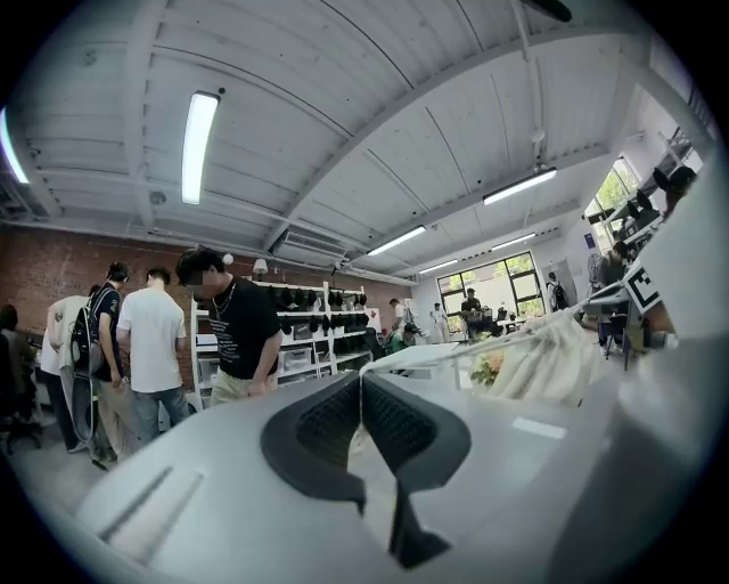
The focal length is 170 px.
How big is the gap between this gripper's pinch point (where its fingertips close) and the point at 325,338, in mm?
2900

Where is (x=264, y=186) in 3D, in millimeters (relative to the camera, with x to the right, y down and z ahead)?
(-1206, -1301, 1829)

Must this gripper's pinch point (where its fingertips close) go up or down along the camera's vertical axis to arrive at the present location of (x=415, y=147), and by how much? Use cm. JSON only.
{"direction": "up", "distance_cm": 165.2}

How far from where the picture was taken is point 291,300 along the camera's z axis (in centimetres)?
253.1

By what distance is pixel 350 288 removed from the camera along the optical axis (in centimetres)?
443.8

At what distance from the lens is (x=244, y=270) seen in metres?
2.665

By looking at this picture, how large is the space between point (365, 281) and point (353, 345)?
2.136 metres

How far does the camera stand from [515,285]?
13.892 feet

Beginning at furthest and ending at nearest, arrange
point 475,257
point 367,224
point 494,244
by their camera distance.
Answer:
point 475,257
point 494,244
point 367,224

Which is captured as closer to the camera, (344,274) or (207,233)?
(207,233)

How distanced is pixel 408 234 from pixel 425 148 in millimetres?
1386

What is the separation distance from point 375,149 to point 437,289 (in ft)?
15.450

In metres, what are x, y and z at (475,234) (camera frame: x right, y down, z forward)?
(2.928, -1.378, 3.759)

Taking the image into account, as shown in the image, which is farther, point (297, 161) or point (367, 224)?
point (367, 224)

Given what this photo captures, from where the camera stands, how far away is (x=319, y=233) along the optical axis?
2.863 m

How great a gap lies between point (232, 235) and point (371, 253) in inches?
104.44

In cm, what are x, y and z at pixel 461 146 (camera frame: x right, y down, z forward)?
(121.0, -168.9, 150.8)

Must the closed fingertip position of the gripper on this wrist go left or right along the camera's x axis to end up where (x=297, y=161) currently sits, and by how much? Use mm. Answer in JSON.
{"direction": "left", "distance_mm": 698}

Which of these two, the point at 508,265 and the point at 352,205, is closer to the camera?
the point at 352,205

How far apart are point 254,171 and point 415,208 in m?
2.440

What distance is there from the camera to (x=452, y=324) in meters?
5.197

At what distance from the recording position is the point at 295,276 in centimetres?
338.6

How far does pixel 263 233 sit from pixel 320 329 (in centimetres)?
200.5

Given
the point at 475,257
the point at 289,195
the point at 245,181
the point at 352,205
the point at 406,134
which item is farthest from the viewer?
the point at 475,257

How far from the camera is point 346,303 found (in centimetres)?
350.6

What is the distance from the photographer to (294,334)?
8.099ft

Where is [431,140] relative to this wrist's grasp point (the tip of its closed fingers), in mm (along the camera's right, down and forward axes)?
(782, -1696, 1362)
